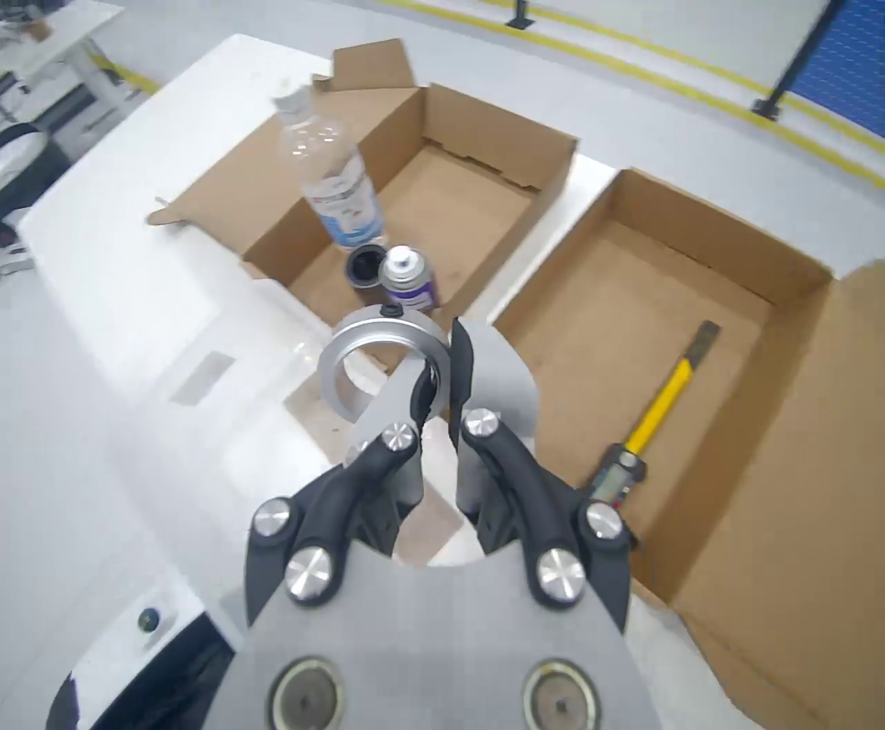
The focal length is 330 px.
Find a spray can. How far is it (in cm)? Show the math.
Position in the image: (406, 274)
Edge pixels: (386, 290), (431, 270)
Size in the image = sqrt((431 - 386)^2 + (290 - 270)^2) = 49 px
True size: about 4.0 cm
Distance from the camera = focal length * true size / size in the image = 330 * 4.0 / 49 = 26.9 cm
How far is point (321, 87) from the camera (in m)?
0.518
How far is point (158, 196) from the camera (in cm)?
49.8
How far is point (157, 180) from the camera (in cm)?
51.3
